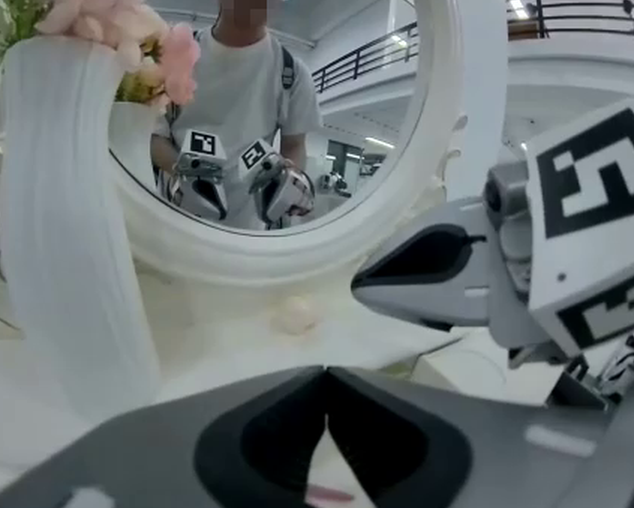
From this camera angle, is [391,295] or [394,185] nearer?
[391,295]

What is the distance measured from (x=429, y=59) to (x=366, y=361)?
453 mm

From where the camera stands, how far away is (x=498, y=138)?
0.501 metres

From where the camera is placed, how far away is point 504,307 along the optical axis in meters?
0.088

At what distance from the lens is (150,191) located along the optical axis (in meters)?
0.180

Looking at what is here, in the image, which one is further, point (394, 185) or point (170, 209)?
point (394, 185)

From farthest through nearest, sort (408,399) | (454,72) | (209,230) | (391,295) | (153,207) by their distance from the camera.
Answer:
1. (454,72)
2. (209,230)
3. (153,207)
4. (391,295)
5. (408,399)

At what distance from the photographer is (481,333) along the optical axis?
308mm

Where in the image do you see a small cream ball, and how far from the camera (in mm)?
[297, 315], 247 mm

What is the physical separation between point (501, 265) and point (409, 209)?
0.808ft

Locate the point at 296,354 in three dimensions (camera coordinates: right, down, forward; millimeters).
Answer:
(-22, 104, 221)

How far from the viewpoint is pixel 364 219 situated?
0.282 meters

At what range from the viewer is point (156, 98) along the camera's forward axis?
7.32 inches

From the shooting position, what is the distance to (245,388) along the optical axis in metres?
0.077

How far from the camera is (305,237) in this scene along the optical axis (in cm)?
26.3

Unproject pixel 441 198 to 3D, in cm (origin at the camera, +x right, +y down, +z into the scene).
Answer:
(21.9, -9.8, 36.1)

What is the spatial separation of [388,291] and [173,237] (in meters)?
0.179

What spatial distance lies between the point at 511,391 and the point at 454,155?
1.203ft
